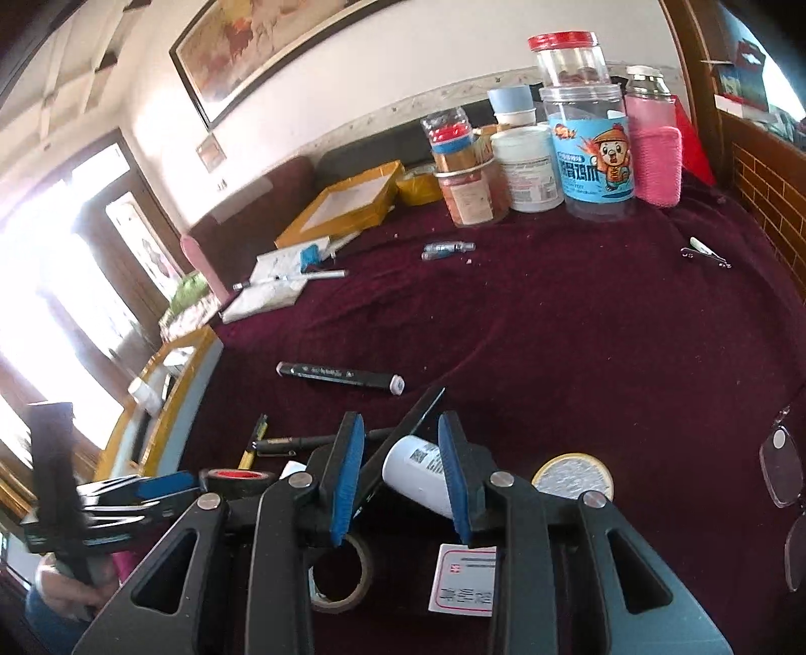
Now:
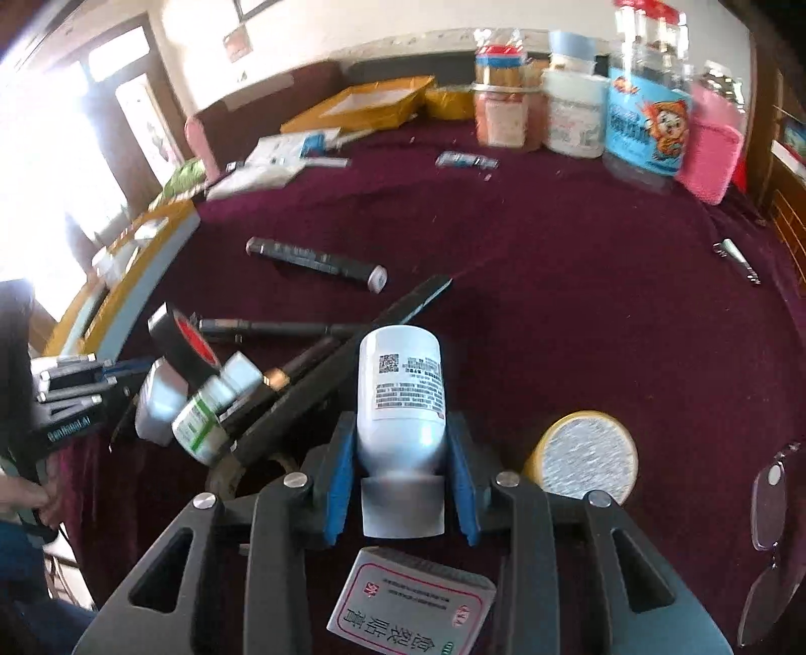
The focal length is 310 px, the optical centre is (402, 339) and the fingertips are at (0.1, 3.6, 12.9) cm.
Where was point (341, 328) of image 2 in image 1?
[377, 432]
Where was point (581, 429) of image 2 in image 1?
[568, 466]
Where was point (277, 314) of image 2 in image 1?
[320, 428]
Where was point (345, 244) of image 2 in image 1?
[363, 357]
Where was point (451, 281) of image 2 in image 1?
[457, 372]
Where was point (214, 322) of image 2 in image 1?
[267, 442]
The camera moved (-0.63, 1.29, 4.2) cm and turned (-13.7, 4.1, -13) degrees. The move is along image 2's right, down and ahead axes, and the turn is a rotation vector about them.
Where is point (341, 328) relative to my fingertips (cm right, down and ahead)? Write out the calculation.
Match in image 1: (377, 432)
Lens distortion: too large to triangulate
Estimated depth ≈ 17.2 cm
Right of the camera = (x - centre x) * depth / focal length = (341 - 402) * 17.2 / 310 = -3.4 cm
Down from the camera = (y - centre y) * depth / focal length = (328 - 339) * 17.2 / 310 = -0.6 cm
Offset = (right, down, depth) - fingertips = (-3.4, -0.6, 17.2) - (0.1, 3.6, 12.9) = (-3.5, -4.2, 4.3) cm
Between the fingers? no
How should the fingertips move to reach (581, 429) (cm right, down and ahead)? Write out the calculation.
Match in image 1: (568, 466)
Lens distortion: large, but it has little effect on this depth
Corrected for the turn = (568, 466) rotated by (13.7, -4.1, 13) degrees = (508, 411)
Shift in x = 508 - 581 = -73 px
Pixels from centre = 508 - 402 = 106 px
Depth = (focal length * move right - pixels from centre * move ahead) / shift = (310 * (-0.63) - 106 * 4.2) / (-73) = (-195.3 - 445.2) / (-73) = -640.5 / (-73) = 8.8 cm
Right of the camera ≈ 6.0 cm
Down from the camera ≈ 3.0 cm
Offset = (right, down, depth) - fingertips = (6.0, 3.0, 8.8) - (0.1, 3.6, 12.9) = (5.9, -0.6, -4.1) cm
Between the fingers? no
